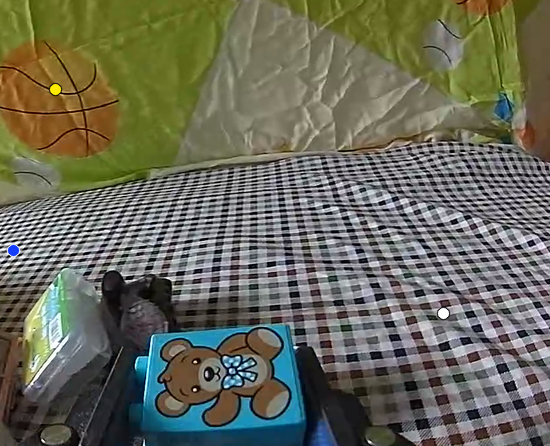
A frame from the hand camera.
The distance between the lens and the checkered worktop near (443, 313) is 235 millimetres.
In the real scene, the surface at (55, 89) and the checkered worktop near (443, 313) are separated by 454 millimetres, point to point.
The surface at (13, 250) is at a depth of 364 millimetres.
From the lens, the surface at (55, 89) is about 415 millimetres away.
